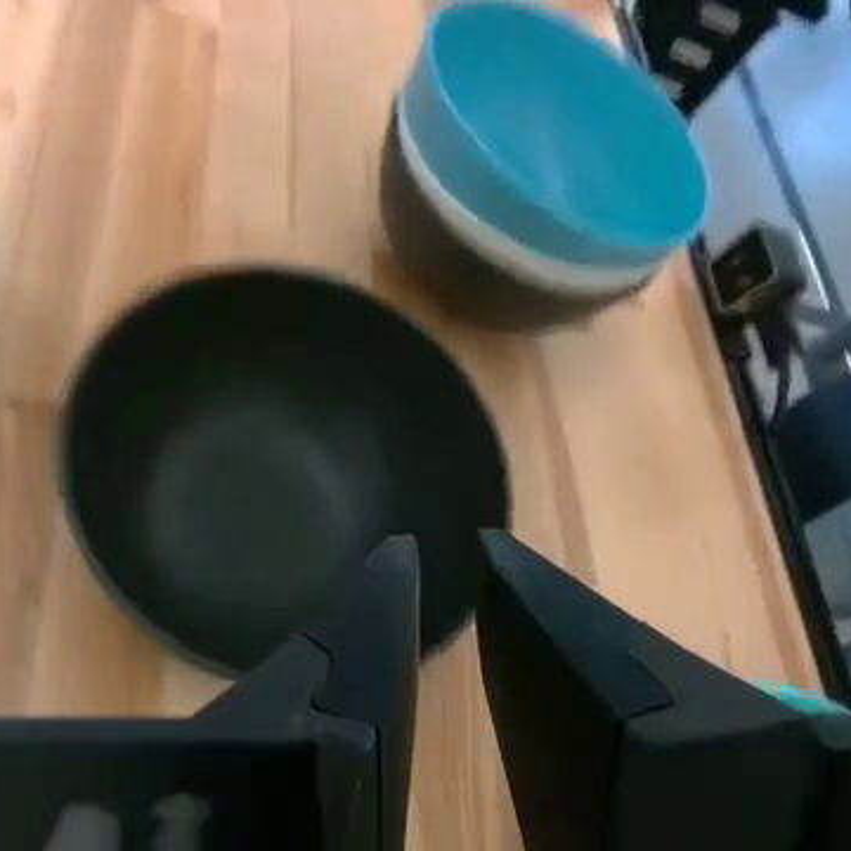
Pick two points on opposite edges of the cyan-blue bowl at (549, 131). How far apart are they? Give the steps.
True span ≈ 14.3 cm
Opposite edges: (424, 48), (693, 233)
Span in the image = √((693 - 424)² + (233 - 48)²) = 326 px
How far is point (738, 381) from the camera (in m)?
0.47
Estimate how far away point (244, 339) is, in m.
0.29
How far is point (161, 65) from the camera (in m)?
0.41
